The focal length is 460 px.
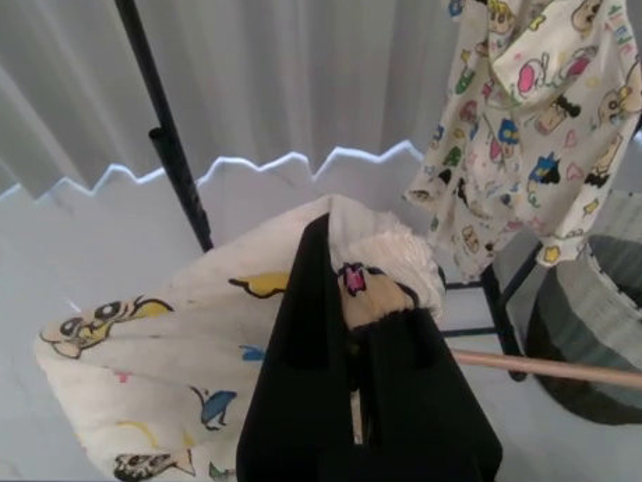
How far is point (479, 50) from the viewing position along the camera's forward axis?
64.0 centimetres

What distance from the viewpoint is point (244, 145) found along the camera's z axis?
60.59 inches

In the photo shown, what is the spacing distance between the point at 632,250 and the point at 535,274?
0.235 m

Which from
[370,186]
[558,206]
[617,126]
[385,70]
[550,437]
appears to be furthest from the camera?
[370,186]

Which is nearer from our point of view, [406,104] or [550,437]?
[550,437]

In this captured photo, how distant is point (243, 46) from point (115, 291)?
0.811 metres

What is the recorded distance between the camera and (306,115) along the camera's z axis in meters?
1.423

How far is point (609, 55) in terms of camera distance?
0.452 metres

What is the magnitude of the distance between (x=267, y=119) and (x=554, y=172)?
41.14 inches

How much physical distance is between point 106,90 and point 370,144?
857 mm

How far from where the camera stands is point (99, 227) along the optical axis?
1.488m

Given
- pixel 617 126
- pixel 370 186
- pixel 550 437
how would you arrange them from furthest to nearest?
pixel 370 186
pixel 550 437
pixel 617 126

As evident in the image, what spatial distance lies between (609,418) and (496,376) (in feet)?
0.846

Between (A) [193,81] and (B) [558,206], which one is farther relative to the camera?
(A) [193,81]

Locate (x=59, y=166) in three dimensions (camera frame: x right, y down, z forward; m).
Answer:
(-0.895, -0.254, 1.504)

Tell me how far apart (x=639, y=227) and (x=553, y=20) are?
2.447 ft

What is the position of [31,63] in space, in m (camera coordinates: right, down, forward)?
(-0.775, -0.476, 1.166)

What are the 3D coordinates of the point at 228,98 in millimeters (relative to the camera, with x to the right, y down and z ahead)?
(-279, -432, 1358)

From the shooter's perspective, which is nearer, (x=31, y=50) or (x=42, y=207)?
(x=31, y=50)

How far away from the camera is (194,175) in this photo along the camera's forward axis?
157.3 centimetres

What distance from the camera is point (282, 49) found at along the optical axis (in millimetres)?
1241

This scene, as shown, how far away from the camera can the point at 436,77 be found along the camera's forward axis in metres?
1.368

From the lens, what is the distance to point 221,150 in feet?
5.134
